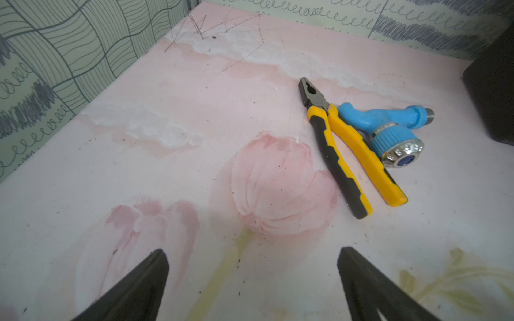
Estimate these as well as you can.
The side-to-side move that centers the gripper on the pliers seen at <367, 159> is 0.116 m right.
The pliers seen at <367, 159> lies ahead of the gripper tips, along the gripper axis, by 0.101 m.
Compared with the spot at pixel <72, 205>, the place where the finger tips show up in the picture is lower.
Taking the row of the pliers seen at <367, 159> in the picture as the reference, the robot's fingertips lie below it.
